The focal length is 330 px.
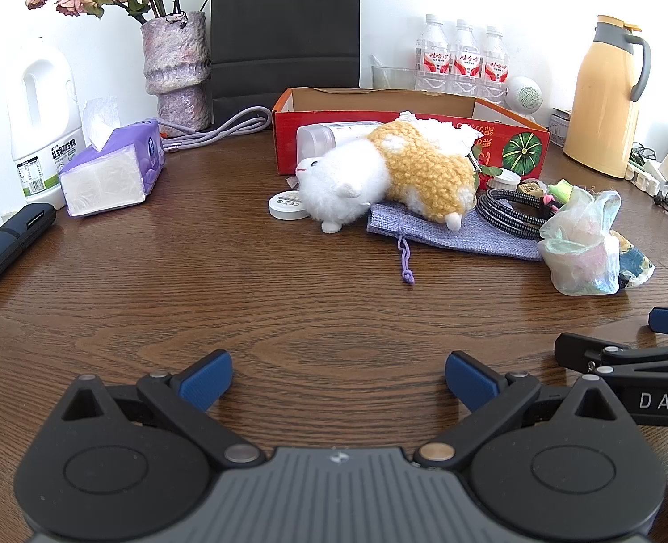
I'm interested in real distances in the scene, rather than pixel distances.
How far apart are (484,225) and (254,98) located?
1.433 ft

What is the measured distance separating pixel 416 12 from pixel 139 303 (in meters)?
0.657

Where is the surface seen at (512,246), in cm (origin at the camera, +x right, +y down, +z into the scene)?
(13.6, -1.9, 22.8)

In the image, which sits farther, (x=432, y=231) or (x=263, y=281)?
(x=432, y=231)

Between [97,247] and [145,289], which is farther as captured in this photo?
[97,247]

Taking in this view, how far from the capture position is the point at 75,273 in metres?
0.216

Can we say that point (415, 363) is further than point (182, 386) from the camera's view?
Yes

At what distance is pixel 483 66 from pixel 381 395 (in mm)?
633

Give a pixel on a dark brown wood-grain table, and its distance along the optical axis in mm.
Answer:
(297, 287), 203 mm

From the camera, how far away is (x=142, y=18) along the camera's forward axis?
15.42 inches

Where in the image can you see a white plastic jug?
(43,122)

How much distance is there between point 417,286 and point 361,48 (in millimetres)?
551

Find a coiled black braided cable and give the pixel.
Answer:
(507, 211)

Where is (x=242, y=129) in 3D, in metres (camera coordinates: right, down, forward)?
(-0.148, -0.229, 0.492)

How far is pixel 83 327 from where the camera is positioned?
0.559 ft

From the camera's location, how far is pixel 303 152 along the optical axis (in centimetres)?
27.9

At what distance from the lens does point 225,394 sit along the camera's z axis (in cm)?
14.2

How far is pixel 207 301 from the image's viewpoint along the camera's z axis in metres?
0.193

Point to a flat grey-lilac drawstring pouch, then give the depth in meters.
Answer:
(449, 238), 0.233 meters

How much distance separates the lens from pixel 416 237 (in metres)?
0.233

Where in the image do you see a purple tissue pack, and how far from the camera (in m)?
[114,171], 0.274 m

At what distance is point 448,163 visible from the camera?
224mm
